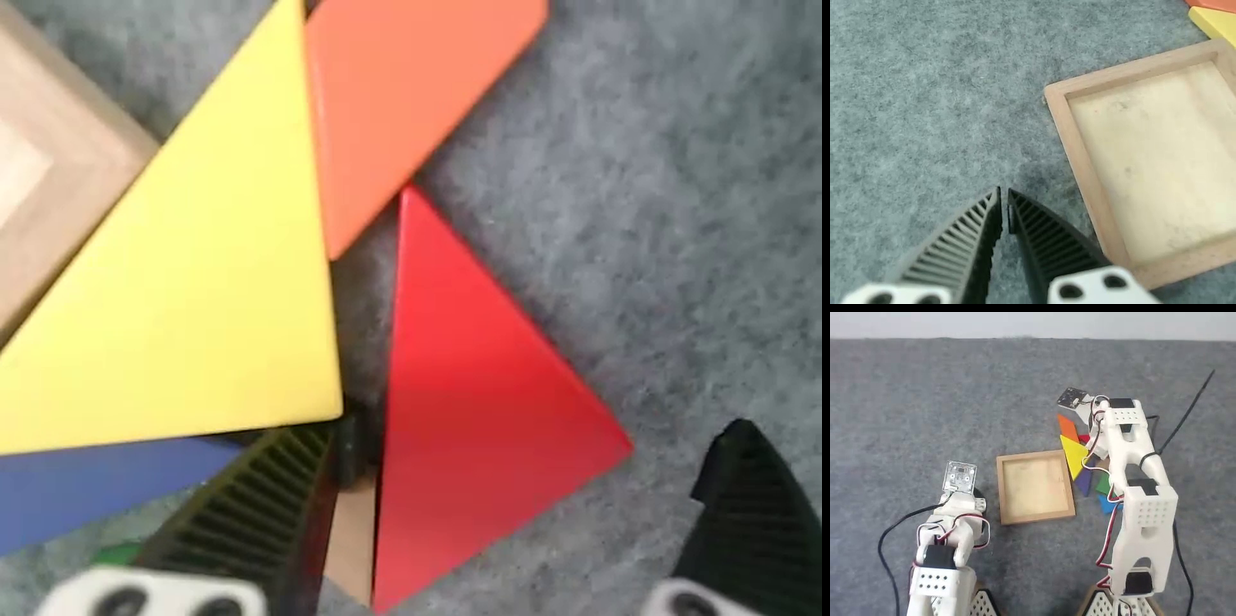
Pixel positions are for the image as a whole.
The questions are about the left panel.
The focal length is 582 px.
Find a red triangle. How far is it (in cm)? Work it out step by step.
Location: (476, 386)
Edges: (387, 399), (611, 414)
Apparent span = √((611 - 387)² + (414 - 399)²) = 225 px
Real span ≈ 4.3 cm
Distance from the camera = focal length × real span / apparent span = 582 × 4.3 / 225 = 11.1 cm
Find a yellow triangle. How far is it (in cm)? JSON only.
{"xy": [207, 296], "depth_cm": 9.8}
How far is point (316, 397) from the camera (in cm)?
10.8
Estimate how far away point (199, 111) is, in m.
0.09
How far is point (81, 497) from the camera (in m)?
0.11
